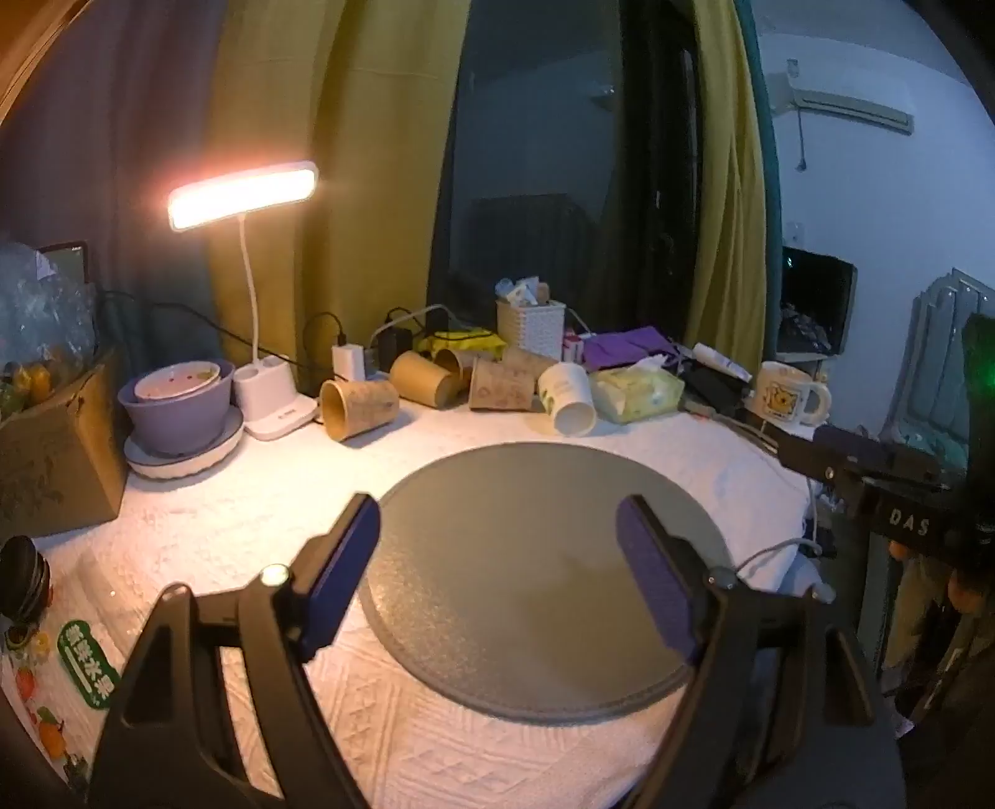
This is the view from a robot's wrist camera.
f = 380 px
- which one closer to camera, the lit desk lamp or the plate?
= lit desk lamp
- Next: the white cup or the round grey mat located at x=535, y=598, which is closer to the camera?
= round grey mat
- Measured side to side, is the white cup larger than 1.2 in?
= Yes
